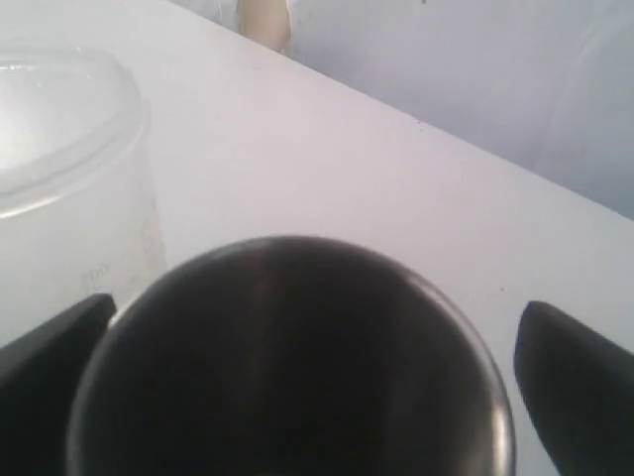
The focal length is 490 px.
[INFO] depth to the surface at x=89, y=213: 338 mm
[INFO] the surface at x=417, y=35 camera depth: 469 mm
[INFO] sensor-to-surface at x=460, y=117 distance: 472 mm
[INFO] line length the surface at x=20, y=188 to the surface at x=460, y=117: 379 mm
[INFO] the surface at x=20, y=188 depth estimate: 358 mm
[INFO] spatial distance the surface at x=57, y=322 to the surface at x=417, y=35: 443 mm
